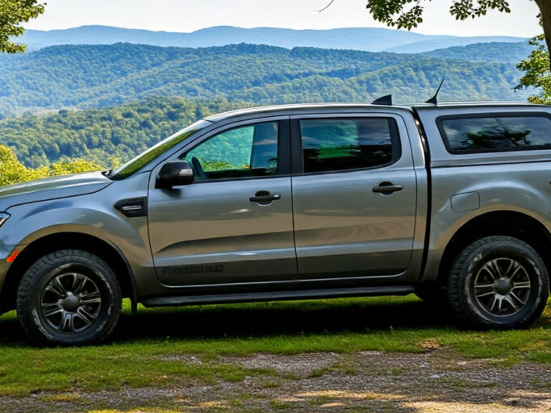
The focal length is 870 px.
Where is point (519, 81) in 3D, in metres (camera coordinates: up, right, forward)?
(5.17, 10.13, 36.19)

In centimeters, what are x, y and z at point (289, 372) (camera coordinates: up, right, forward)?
(-119, 10, 624)

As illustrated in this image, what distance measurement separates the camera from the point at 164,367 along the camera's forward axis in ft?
20.8

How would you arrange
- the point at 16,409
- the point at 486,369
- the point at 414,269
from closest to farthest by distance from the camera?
the point at 16,409 → the point at 486,369 → the point at 414,269

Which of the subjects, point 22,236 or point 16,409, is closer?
point 16,409

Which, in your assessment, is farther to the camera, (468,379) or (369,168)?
(369,168)

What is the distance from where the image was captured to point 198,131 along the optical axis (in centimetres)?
729

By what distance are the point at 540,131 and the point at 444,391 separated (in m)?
3.00

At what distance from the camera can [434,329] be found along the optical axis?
25.3ft

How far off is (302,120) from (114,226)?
1.81 metres

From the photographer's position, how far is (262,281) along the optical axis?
7.28 meters

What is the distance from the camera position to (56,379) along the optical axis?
5964 mm

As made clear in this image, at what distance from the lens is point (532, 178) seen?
7.46 m

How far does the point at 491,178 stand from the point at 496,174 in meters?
0.06

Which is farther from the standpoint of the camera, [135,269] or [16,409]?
[135,269]

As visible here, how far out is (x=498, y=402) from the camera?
17.6ft

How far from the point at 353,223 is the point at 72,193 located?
7.65ft

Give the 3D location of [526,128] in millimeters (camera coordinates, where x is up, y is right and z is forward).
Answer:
(685, 2207, 7679)

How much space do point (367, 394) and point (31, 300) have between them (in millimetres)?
2903

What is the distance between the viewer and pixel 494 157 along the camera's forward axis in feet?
24.7

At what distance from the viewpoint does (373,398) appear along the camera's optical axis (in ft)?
17.9

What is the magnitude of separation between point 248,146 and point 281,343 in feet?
5.46

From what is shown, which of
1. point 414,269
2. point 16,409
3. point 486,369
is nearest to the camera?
point 16,409
